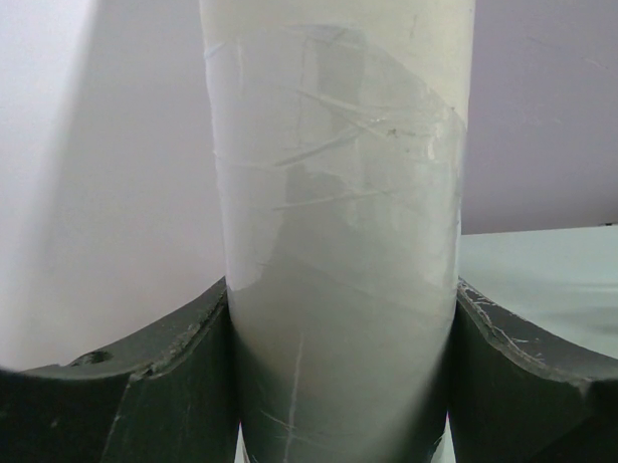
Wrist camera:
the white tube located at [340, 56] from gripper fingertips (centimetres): 8.7
